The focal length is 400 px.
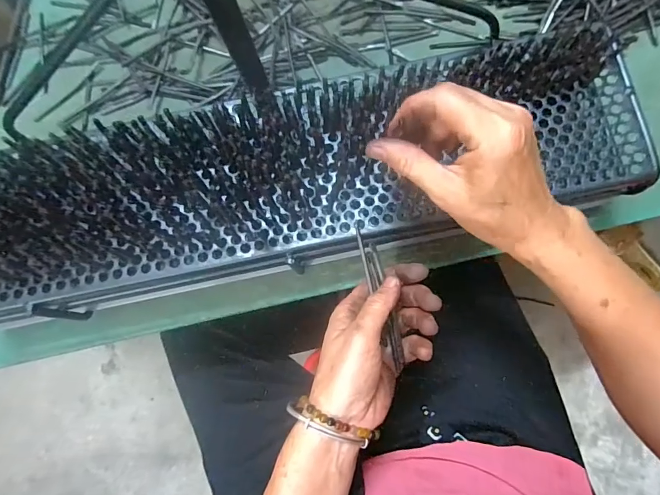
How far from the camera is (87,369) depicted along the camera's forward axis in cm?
101.8

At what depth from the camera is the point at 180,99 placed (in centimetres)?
45.1

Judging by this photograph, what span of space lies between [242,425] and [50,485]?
0.86m

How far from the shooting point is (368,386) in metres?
0.27

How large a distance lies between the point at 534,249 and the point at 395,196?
11.5 cm

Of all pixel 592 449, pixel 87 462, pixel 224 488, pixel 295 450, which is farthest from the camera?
pixel 87 462

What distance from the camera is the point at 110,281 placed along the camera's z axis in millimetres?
328

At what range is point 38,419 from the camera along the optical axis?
1.02 m

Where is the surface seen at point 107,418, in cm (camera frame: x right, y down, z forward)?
(-55.4, 43.1, 100.1)

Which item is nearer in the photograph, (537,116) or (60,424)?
(537,116)

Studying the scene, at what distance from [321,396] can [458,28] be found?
0.41 meters

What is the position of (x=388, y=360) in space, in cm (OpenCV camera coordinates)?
(4.6, 9.0, 30.9)

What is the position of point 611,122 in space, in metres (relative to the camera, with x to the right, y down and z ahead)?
(0.228, -0.101, 0.319)

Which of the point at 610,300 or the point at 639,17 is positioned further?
the point at 639,17

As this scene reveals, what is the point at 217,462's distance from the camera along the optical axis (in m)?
0.47

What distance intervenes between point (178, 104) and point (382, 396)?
37.2 centimetres

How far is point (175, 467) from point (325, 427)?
0.92 meters

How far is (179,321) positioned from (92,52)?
0.33 m

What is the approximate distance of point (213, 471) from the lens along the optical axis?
46.8cm

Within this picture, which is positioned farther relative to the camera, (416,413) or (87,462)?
(87,462)

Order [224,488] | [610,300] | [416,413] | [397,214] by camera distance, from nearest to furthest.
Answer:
1. [610,300]
2. [397,214]
3. [416,413]
4. [224,488]

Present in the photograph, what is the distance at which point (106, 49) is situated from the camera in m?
0.48

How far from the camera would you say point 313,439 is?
267mm
